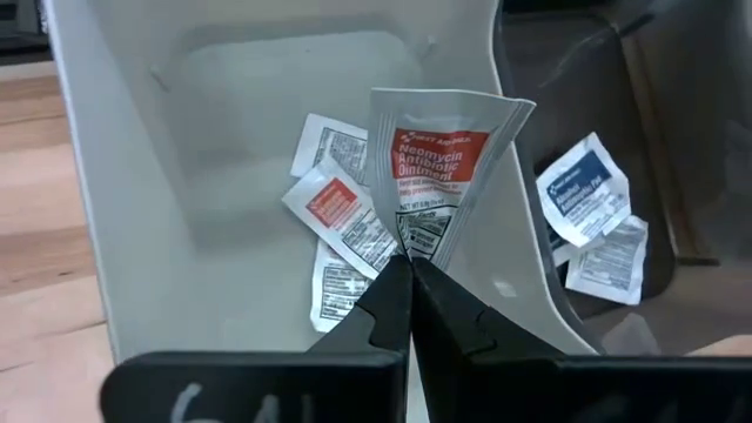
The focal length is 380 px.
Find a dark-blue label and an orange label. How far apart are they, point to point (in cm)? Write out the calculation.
Dark-blue label: pixel (589, 174), depth ≈ 20.8 cm
Orange label: pixel (437, 156), depth ≈ 10.3 cm
Difference across the image ≈ 10.0 cm
Depth difference = 20.8 - 10.3 = 10.5 cm
Total distance = √(difference across the image² + depth difference²) = √(10.0² + 10.5²) = 14.5 cm
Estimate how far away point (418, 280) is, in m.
0.09
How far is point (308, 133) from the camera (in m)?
0.19
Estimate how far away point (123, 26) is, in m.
0.12
